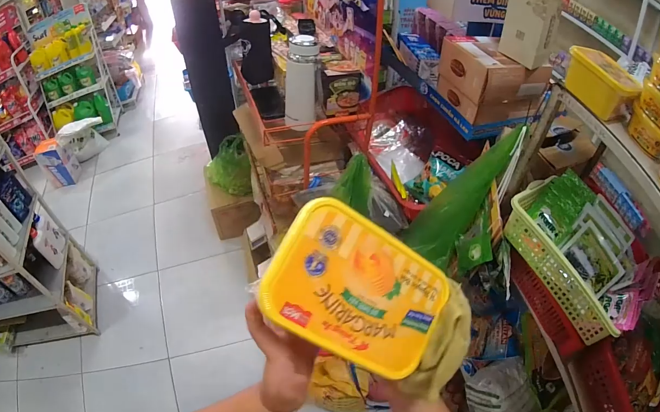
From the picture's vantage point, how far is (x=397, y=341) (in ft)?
0.952

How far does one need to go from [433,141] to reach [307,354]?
33.57 inches

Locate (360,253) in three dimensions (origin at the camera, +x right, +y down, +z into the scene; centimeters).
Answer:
(2.7, 4.1, 29.2)

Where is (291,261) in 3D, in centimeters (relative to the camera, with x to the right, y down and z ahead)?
(-3.1, 4.5, 26.8)

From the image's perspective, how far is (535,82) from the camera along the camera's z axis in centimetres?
66.8

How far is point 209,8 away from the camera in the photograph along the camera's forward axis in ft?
4.299

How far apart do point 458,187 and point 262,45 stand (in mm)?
730

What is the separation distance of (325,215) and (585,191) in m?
0.615

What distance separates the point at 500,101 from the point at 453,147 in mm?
303

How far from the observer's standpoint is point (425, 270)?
1.030 ft

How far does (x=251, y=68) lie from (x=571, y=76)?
34.70 inches

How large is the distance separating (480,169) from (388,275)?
0.451m

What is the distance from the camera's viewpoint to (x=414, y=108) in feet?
3.637

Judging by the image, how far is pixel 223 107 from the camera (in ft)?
5.440

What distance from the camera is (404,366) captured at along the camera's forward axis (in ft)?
0.940

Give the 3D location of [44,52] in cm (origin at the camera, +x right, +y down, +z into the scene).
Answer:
(-228.9, -132.6, 178.6)

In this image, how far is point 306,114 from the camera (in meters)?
0.827

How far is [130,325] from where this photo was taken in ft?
4.715
